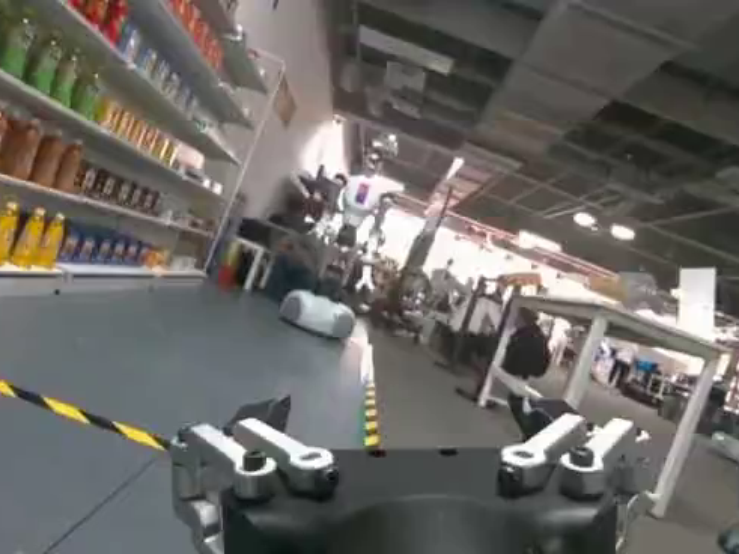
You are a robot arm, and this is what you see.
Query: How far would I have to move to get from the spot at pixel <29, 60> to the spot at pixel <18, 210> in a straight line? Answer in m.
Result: 0.54
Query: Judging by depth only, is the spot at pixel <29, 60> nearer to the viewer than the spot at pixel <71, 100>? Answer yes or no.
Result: yes
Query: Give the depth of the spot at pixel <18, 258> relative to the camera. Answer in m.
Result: 1.92
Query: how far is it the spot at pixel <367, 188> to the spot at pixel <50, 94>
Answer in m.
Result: 2.33
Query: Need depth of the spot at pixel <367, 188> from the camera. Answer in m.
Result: 3.84
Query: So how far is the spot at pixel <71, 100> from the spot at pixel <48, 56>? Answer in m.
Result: 0.28
